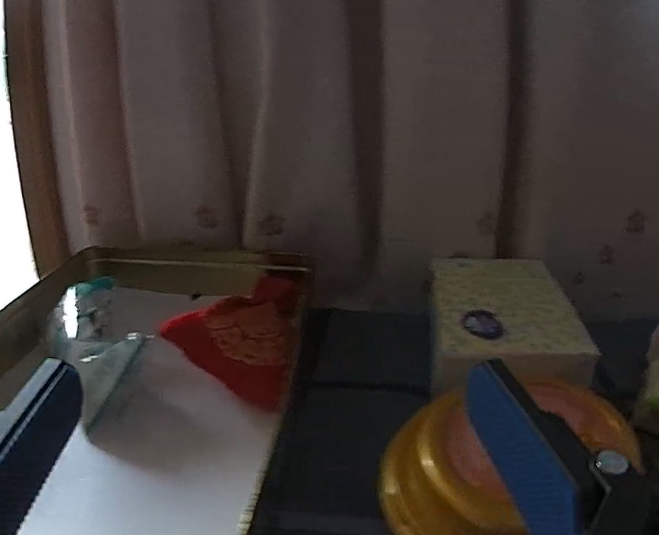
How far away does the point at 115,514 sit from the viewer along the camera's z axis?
17.2 centimetres

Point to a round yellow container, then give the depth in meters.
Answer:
(446, 517), 0.139 meters

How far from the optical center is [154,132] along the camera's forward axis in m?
0.31

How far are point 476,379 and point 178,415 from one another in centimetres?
18.4

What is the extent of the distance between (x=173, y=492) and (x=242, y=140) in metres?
0.24

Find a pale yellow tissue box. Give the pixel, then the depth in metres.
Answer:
(510, 320), 0.246 metres

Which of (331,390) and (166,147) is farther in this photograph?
(166,147)

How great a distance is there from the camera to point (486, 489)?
142 millimetres

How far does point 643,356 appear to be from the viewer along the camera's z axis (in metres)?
0.29

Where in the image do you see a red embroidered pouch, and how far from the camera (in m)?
[240,343], 0.250 m

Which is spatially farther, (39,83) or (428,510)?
(39,83)

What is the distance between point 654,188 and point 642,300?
99 mm

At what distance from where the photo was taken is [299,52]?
26.9 cm

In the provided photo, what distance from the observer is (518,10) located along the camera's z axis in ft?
0.86

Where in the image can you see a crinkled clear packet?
[92, 332]

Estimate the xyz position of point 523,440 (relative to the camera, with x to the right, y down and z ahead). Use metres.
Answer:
(0.040, 0.035, 0.084)

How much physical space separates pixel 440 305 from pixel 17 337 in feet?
0.89

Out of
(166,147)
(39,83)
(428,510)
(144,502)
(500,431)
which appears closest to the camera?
(500,431)

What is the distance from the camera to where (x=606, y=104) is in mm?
273

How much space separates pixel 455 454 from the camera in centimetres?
15.9

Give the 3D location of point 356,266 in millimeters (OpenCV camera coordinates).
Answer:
(20, -1, 359)
